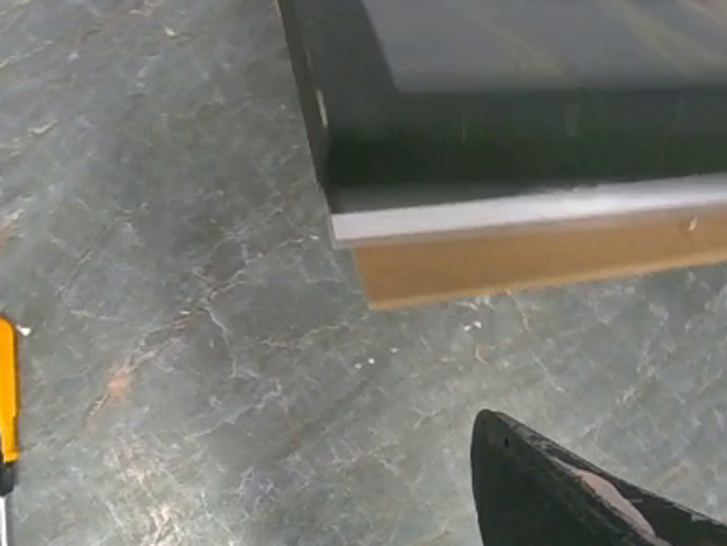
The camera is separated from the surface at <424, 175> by 20 cm.
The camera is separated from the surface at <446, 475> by 44 cm.
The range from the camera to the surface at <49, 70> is 42 cm.
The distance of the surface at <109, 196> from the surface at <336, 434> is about 18 cm.
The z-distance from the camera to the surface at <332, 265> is 44 cm.
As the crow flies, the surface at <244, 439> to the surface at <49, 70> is 22 cm.
